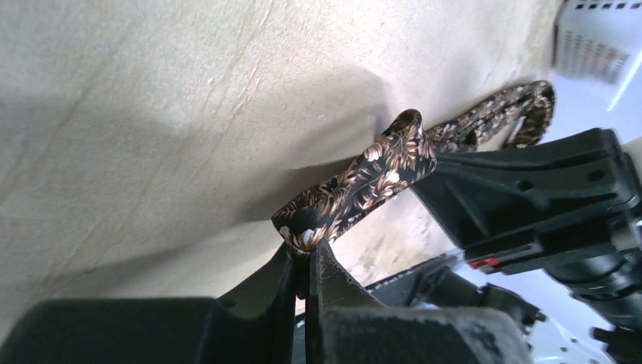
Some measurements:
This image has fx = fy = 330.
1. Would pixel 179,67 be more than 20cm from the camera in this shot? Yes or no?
No
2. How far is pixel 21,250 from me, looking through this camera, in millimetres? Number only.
89
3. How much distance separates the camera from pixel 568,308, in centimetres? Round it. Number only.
66
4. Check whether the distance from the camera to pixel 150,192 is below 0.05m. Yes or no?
No
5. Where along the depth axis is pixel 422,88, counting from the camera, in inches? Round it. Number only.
9
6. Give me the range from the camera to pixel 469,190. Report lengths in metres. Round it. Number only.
0.21
